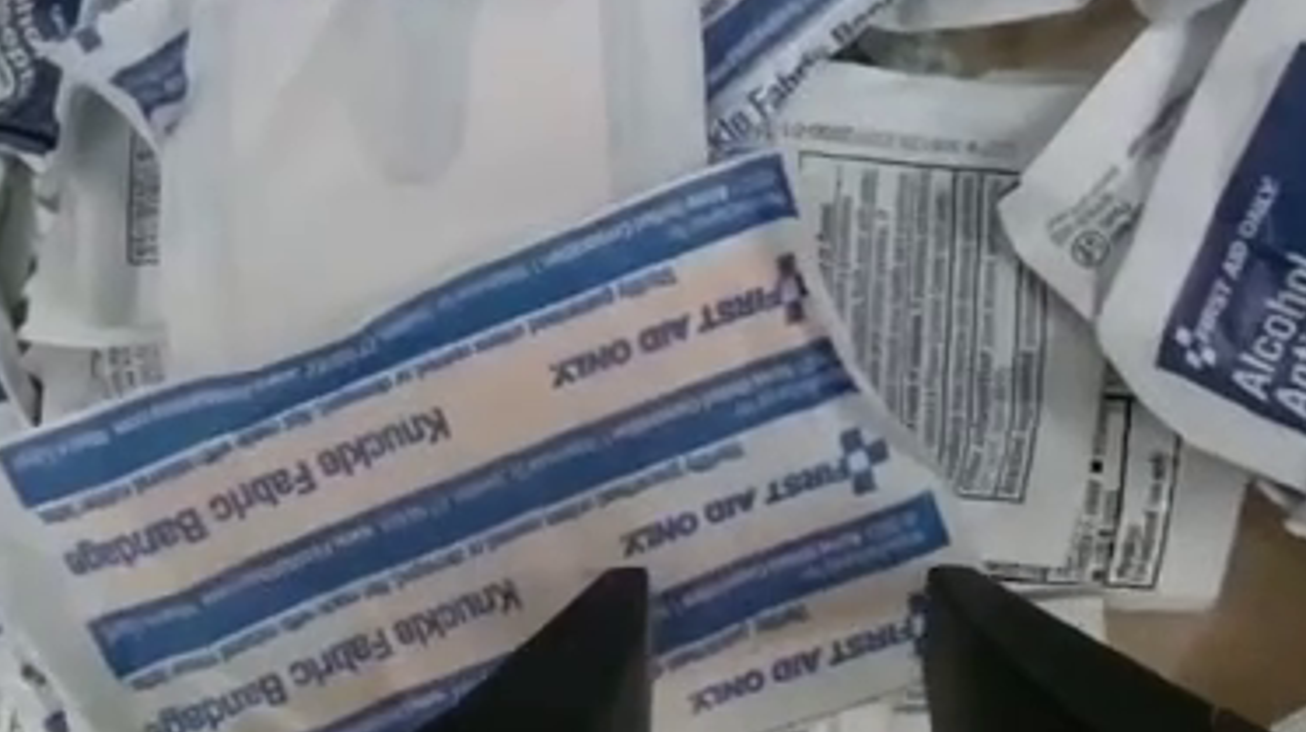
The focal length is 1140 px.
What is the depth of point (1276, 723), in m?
0.12
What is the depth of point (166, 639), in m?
0.11
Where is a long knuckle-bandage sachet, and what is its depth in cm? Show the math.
Location: (435, 478)
Endpoints: (77, 705), (874, 399)
Size in pixels = √((874 - 77)² + (705 - 399)²) = 854 px
True size ≈ 8.5 cm
Distance = focal length · true size / size in pixels = 1140 · 8.5 / 854 = 11.3 cm
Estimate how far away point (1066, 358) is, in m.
0.12
